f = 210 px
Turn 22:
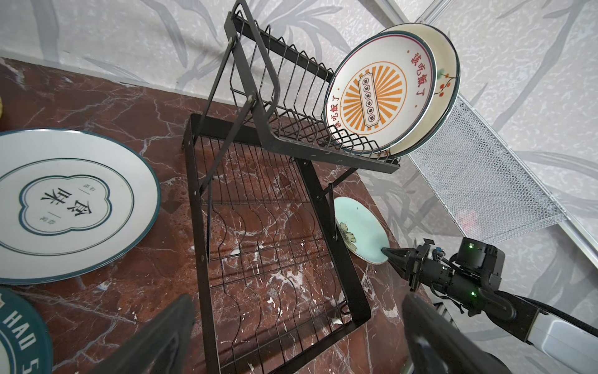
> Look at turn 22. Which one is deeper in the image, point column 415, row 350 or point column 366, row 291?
point column 366, row 291
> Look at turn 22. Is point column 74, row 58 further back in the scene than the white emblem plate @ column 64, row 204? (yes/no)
Yes.
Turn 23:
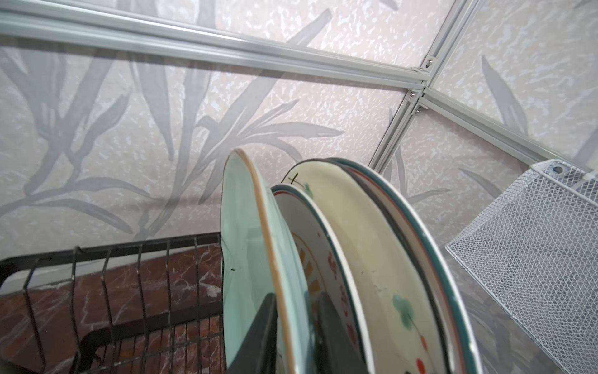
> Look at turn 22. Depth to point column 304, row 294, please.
It's roughly 41.2 centimeters from the lens.
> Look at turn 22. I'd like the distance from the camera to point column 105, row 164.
31.5 centimeters, roughly.
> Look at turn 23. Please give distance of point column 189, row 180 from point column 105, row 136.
About 13.8 centimeters apart.
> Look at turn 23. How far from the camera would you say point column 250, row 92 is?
It's roughly 35.1 centimeters from the lens.
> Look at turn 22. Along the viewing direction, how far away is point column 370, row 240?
58.2 centimeters or so.
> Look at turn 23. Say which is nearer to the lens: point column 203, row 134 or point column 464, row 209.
Point column 203, row 134.
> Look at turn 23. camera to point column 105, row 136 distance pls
Somewhere near 30.3 centimeters.
